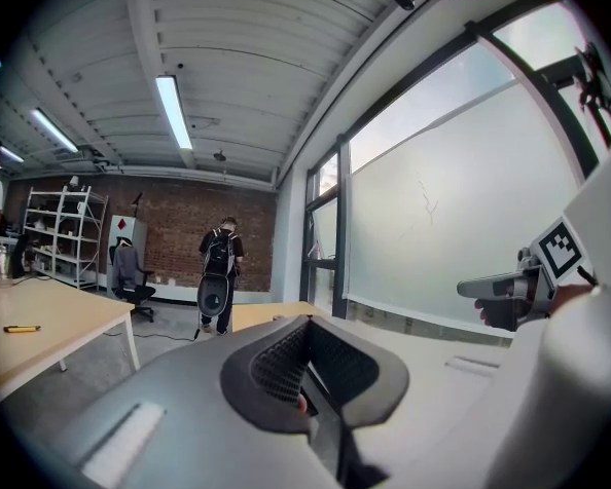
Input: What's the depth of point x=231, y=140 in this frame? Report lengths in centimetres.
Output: 209.8 centimetres
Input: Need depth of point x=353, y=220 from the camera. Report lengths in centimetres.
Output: 148.7 centimetres
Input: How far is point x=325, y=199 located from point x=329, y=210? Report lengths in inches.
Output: 8.0 inches
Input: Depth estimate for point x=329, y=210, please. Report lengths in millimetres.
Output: 2032 millimetres
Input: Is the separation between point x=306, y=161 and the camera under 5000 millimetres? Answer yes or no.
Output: Yes
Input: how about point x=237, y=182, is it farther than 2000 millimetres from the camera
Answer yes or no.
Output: Yes
